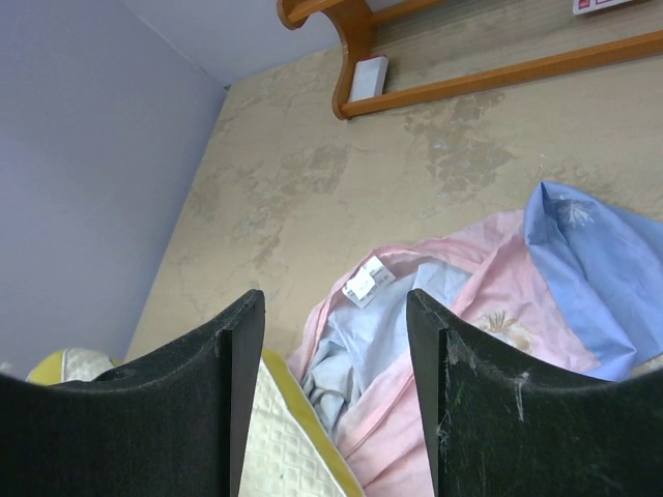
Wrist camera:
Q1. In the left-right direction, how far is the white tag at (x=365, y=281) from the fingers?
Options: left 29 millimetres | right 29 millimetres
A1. right 29 millimetres

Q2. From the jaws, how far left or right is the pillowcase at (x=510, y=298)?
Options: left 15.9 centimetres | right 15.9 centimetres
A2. right 15.9 centimetres

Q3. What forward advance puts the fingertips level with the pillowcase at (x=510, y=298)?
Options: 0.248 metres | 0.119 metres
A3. 0.119 metres

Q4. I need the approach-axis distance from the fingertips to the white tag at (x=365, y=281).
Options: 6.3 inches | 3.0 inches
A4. 6.3 inches

